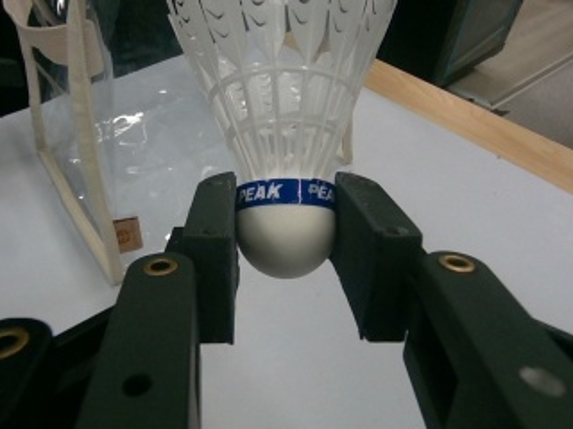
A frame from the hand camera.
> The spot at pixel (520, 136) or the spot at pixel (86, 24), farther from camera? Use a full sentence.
Comparing the spot at pixel (520, 136) with the spot at pixel (86, 24), the object at greater depth is the spot at pixel (520, 136).
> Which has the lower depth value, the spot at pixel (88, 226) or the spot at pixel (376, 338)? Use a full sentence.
Of the spot at pixel (88, 226) and the spot at pixel (376, 338), the one in front from the camera's view is the spot at pixel (376, 338).
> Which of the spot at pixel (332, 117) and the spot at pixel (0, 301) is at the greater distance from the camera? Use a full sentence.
Of the pair the spot at pixel (332, 117) and the spot at pixel (0, 301), the one farther out is the spot at pixel (0, 301).
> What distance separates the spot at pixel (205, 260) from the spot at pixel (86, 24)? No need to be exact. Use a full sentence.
The real-world distance between the spot at pixel (205, 260) and the spot at pixel (86, 24) is approximately 19 cm.
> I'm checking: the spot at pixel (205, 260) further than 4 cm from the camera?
yes
